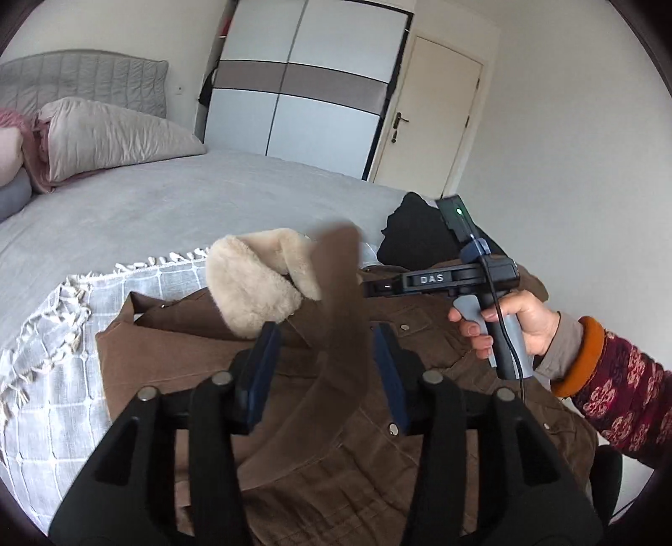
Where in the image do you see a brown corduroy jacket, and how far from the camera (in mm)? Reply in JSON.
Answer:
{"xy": [168, 361], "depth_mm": 215}

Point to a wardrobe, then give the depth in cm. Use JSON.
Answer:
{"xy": [303, 97], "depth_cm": 181.2}

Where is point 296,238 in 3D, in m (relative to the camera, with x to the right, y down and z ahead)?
(-0.056, -0.053, 0.474)

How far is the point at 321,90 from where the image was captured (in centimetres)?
176.7

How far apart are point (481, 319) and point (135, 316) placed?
0.459 m

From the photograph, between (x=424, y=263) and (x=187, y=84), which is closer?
(x=424, y=263)

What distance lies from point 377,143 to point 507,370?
2.067 meters

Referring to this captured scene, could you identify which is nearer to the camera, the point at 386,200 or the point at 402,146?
the point at 386,200

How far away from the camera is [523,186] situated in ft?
4.865

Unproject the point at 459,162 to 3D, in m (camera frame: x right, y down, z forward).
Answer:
(1.391, -1.102, 2.310)

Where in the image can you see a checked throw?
[55, 378]

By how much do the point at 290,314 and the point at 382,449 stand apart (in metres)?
0.222

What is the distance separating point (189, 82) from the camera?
1544 millimetres

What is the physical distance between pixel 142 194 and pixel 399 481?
91.0 cm

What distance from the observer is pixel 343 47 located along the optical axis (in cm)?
154.2

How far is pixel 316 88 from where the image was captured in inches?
69.29

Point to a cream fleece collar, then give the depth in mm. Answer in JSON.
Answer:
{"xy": [252, 290], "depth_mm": 363}

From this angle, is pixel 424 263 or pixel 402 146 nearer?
pixel 424 263

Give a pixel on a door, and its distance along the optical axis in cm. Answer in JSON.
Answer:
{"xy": [433, 114], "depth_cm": 211.7}

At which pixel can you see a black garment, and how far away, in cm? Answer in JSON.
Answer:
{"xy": [416, 235], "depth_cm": 62.7}

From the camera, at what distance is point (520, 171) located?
4.960 ft

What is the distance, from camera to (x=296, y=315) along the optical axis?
0.372 m

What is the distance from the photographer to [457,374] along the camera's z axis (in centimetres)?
32.9
